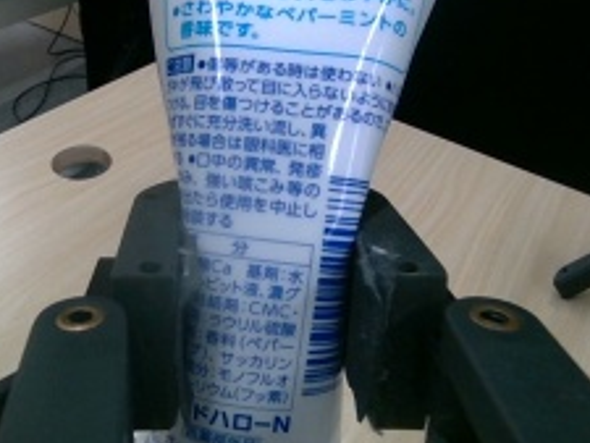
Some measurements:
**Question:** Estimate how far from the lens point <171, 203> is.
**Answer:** 4 in

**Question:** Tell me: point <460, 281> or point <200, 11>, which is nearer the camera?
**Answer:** point <200, 11>

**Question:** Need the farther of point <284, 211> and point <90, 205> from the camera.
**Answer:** point <90, 205>

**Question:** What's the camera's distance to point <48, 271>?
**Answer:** 14 in

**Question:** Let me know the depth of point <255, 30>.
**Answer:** 3 in

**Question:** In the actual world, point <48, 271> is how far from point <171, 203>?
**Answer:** 12 in

